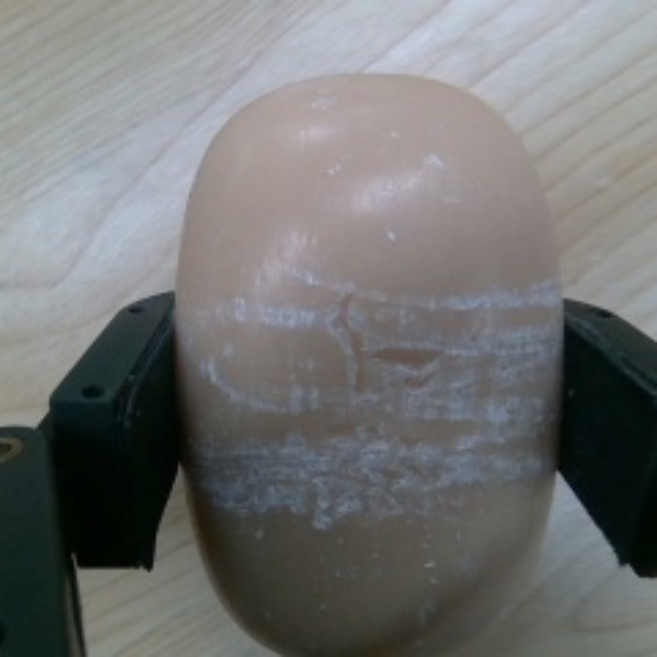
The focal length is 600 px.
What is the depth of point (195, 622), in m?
0.127
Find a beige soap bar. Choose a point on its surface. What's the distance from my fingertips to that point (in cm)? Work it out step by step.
Where the fingertips would meet: pixel (354, 339), depth ~ 11.2 cm
Beige soap bar: pixel (370, 302), depth ~ 6.8 cm
Forward = object depth - fingertip depth = 6.8 - 11.2 = -4.4 cm
Right of the fingertips ~ -0.2 cm
Down from the fingertips ~ -0.5 cm
Total distance = sqrt(forward**2 + right**2 + down**2) = sqrt((-4.4)**2 + (-0.2)**2 + (-0.5)**2) = 4.4 cm
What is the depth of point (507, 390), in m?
0.071
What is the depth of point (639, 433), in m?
0.067
